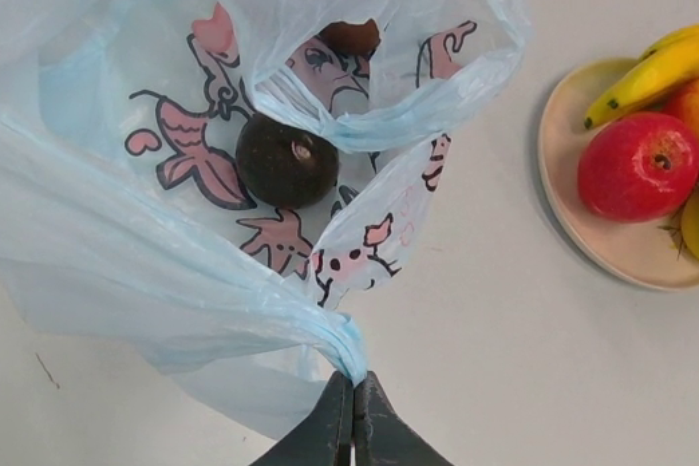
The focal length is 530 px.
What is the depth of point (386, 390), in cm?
36.0
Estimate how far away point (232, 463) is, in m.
0.326
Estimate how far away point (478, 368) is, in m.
0.378
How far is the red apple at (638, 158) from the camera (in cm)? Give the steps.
Real size ≈ 7.5 cm
Endpoints: (638, 113), (638, 221)
Size in pixels = 221 - 113 = 108 px
Depth = focal length · real size / size in pixels = 530 · 7.5 / 108 = 36.8 cm
